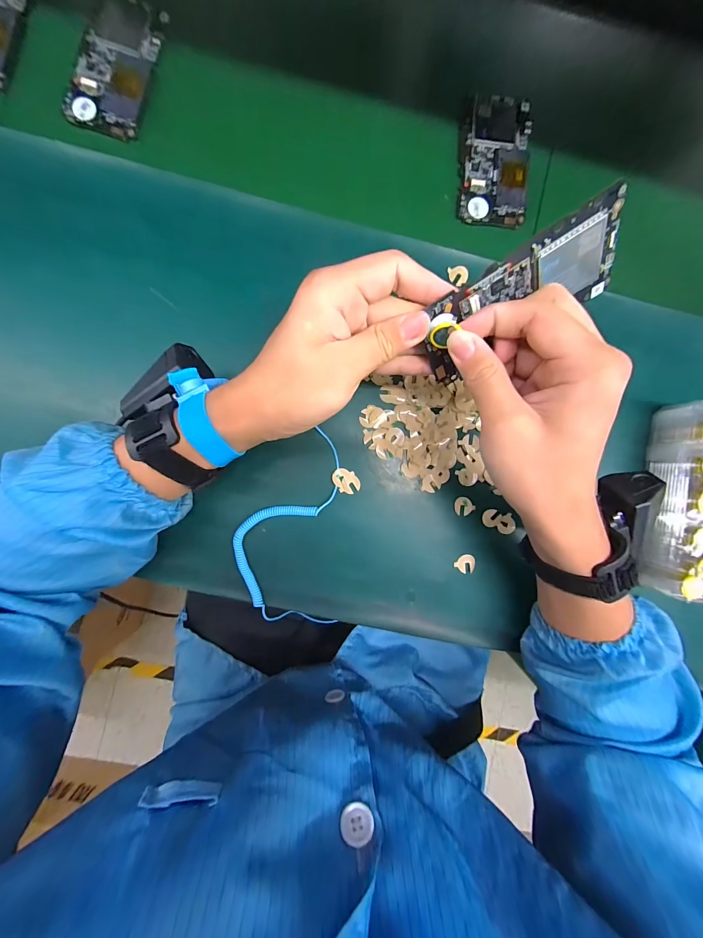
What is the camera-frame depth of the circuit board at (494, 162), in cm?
30.8
